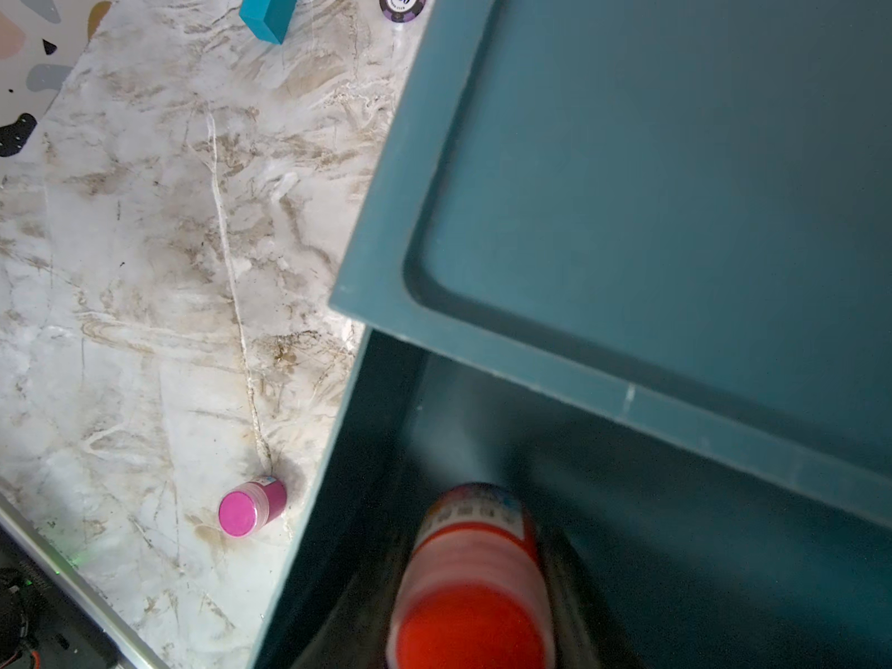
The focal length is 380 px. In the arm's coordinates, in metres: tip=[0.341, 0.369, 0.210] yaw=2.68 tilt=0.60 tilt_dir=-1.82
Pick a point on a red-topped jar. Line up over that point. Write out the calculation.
Red-topped jar: pixel (468, 626)
Where the gripper would land: (476, 546)
Offset right in the picture ≈ 0.004 m
Offset up in the picture ≈ 0.000 m
Picture right, in the arm's axes = (cos(yaw), sin(yaw)) = (cos(2.68), sin(2.68)) = (-0.895, 0.445)
Picture up, in the arm's axes = (-sin(yaw), cos(yaw)) = (-0.445, -0.895)
Move = offset right · picture right + offset up · picture up = 0.004 · (-0.895, 0.445) + 0.000 · (-0.445, -0.895) = (-0.004, 0.002) m
Target = tip + move = (0.341, 0.369) + (-0.004, 0.002) = (0.337, 0.371) m
Length of the move = √((-0.004)² + 0.002²) = 0.004 m
Lined up before the move (within 0.02 m)? 0.004 < 0.02, so yes
